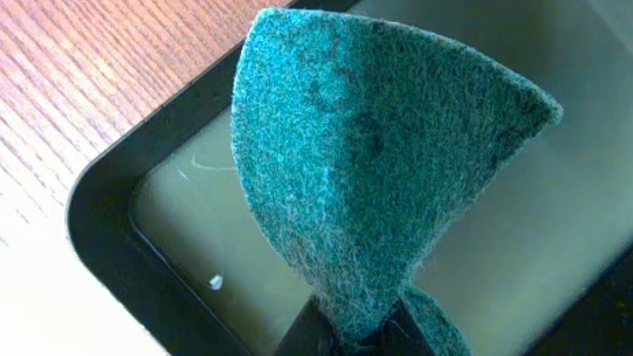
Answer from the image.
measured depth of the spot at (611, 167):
0.202 m.
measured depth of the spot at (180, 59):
0.189 m.
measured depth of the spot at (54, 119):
0.187 m.
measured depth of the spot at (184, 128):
0.173 m.
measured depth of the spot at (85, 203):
0.155 m.
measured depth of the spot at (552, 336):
0.197 m.
